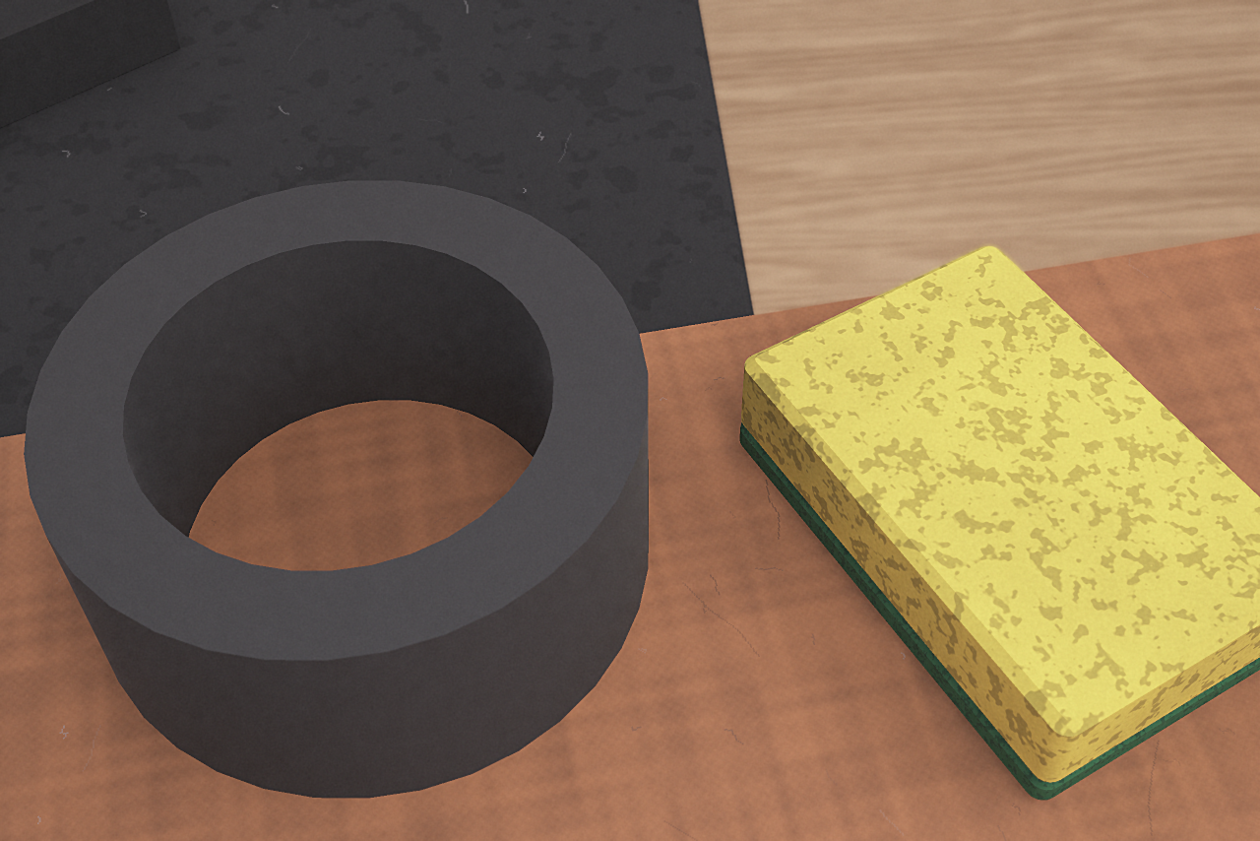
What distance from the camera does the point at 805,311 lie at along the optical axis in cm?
37.0

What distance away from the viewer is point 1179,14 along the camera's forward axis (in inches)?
76.02

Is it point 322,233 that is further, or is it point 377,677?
point 322,233

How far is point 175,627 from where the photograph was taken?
0.263 meters

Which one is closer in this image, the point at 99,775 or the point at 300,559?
the point at 99,775

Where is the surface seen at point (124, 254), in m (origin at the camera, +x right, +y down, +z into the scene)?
(-0.118, -0.039, 0.387)

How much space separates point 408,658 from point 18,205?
0.196m

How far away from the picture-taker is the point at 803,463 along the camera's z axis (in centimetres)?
32.1

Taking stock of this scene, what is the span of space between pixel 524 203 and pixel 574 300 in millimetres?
96

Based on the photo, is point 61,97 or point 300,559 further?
point 61,97

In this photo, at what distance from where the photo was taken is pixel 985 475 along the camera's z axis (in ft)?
1.008

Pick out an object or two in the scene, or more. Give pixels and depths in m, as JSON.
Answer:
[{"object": "sponge", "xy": [1015, 513], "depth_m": 0.302}]

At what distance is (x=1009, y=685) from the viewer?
0.283m

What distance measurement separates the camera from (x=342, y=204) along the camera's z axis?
32.4cm

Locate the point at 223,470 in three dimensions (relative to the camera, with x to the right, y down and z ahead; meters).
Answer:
(-0.084, 0.010, 0.342)

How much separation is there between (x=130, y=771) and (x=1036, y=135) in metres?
1.636

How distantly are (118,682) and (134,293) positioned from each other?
0.073 metres

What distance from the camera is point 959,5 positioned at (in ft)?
6.384
